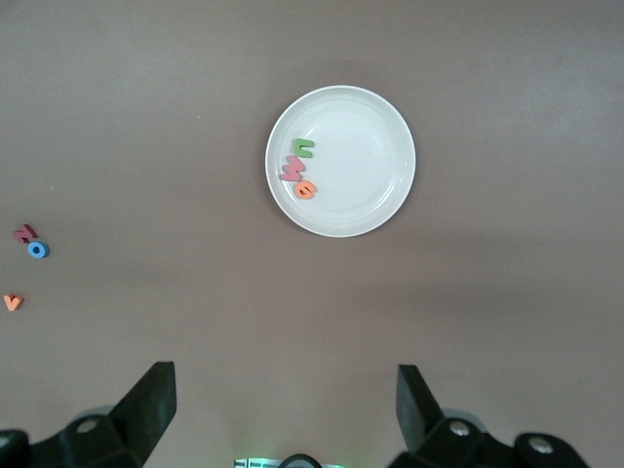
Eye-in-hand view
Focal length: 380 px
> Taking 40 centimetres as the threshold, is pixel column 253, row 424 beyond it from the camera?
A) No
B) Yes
B
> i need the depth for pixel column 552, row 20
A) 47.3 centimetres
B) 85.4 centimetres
A
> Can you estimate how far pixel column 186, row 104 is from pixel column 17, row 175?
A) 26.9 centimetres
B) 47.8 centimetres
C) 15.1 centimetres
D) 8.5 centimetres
A
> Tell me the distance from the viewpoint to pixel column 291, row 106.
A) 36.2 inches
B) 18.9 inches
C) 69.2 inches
B
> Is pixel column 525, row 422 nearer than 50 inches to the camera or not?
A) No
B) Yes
B
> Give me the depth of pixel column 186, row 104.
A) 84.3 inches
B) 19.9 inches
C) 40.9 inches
B
